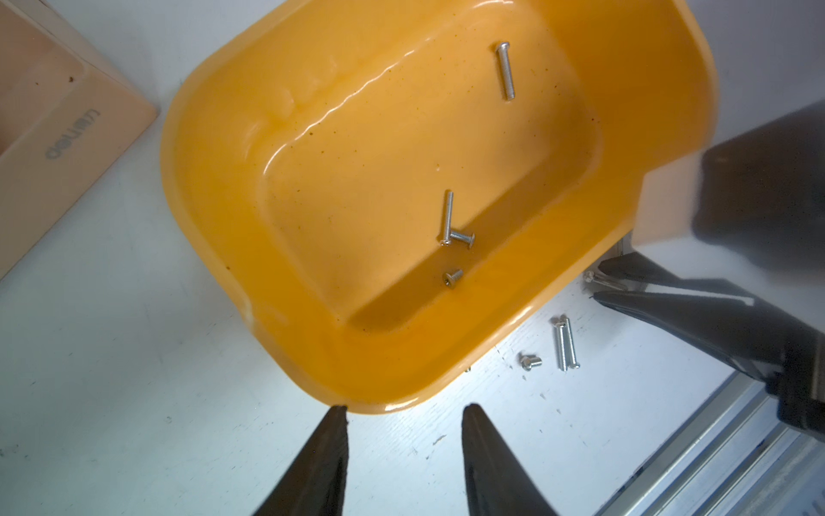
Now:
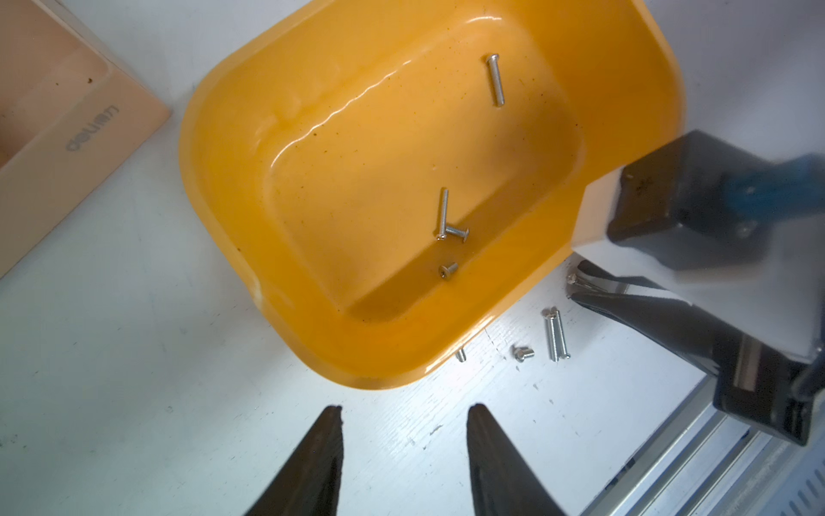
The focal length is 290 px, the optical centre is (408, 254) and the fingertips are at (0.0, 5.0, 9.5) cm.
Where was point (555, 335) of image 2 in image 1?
[564, 343]
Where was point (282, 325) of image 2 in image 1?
[275, 347]
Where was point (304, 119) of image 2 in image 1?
[299, 118]
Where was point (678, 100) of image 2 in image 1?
[711, 96]
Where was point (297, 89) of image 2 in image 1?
[289, 86]
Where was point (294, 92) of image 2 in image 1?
[286, 90]
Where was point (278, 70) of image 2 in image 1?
[267, 68]
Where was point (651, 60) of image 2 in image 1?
[681, 50]
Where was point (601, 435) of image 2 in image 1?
[609, 445]
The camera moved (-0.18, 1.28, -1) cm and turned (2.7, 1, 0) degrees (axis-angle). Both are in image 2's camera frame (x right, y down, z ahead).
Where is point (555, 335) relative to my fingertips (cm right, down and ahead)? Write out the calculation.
Match in image 1: (564, 343)
Lens distortion: small
Without the rotation = (564, 343) rotated by (-2.7, -1, 0) degrees = (560, 357)
Parallax in y = 357 - 335 = 22 px
Pixels from centre = 357 - 254 = 103 px
Depth = (focal length * move down - pixels from centre * move ahead) / parallax = (290 * 1.28 - 103 * (-1)) / 22 = (371.2 - (-103)) / 22 = 474.2 / 22 = 21.6 cm
Right of the camera: about 11.1 cm
Down from the camera: about 5.6 cm
From the fingertips = (right, down, depth) - fingertips = (11.1, 5.6, 21.6) - (0.0, 5.0, 9.5) = (11.1, 0.6, 12.1) cm
Between the fingers? no
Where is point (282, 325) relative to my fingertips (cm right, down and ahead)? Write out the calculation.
Match in image 1: (275, 347)
Lens distortion: small
Without the rotation = (275, 347) rotated by (-2.7, -1, 0) degrees = (267, 363)
Parallax in y = 363 - 325 = 38 px
Pixels from centre = 363 - 254 = 109 px
Depth = (focal length * move down - pixels from centre * move ahead) / parallax = (290 * 1.28 - 109 * (-1)) / 38 = (371.2 - (-109)) / 38 = 480.2 / 38 = 12.6 cm
Right of the camera: about -5.4 cm
Down from the camera: about 2.9 cm
From the fingertips = (right, down, depth) - fingertips = (-5.4, 2.9, 12.6) - (0.0, 5.0, 9.5) = (-5.4, -2.1, 3.1) cm
Between the fingers? no
